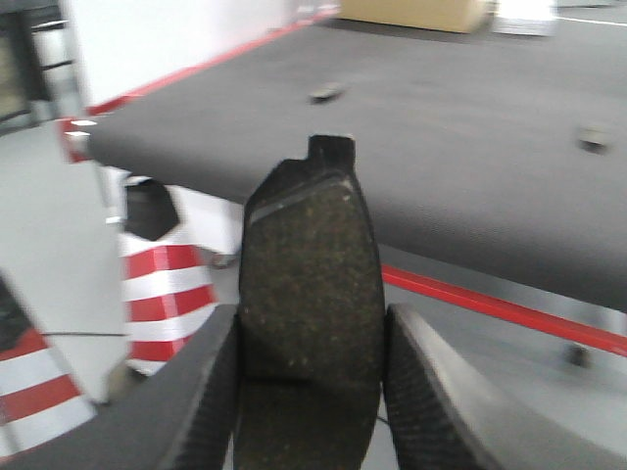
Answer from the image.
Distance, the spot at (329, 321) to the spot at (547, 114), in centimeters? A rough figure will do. 95
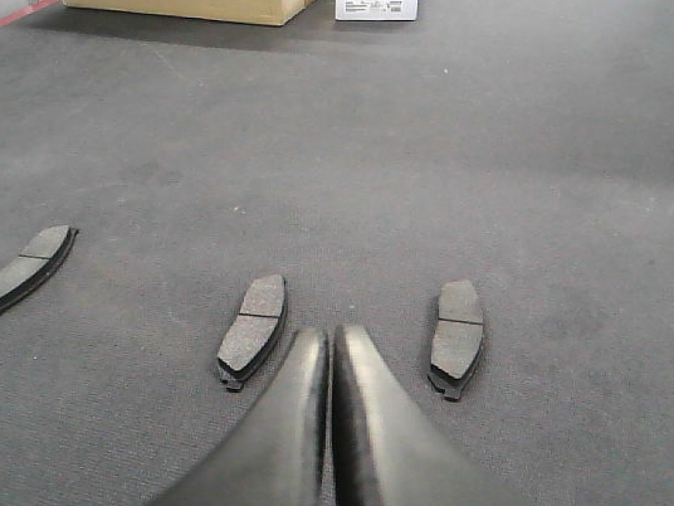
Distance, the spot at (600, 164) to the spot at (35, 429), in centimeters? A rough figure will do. 57
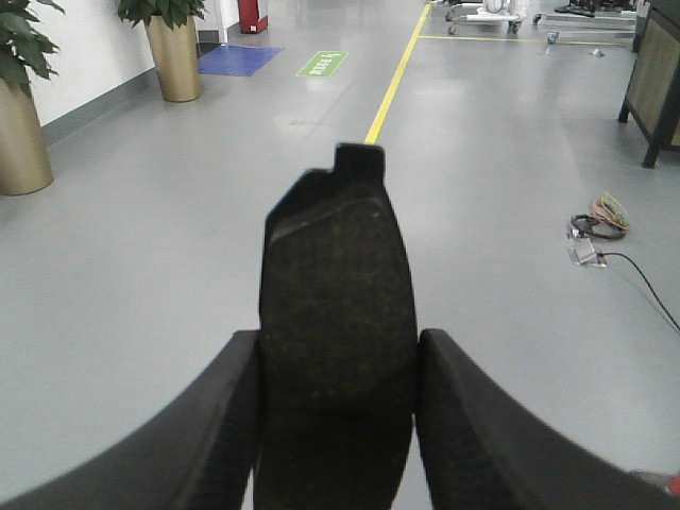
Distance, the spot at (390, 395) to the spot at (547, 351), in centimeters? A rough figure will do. 158
